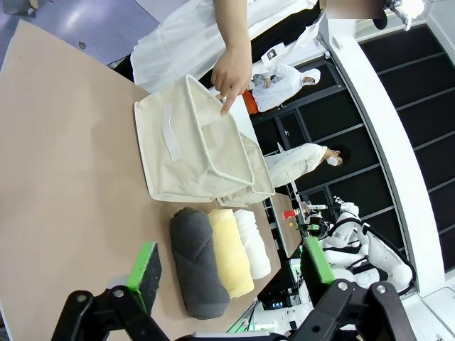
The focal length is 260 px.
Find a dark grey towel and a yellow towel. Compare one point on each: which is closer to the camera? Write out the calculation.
Dark grey towel: at (206, 298), depth ~ 41.2 cm
Yellow towel: at (232, 264), depth ~ 56.8 cm
Comparison: 41.2 < 56.8
Answer: dark grey towel
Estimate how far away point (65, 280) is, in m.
0.244
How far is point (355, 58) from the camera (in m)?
3.716
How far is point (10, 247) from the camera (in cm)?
19.2
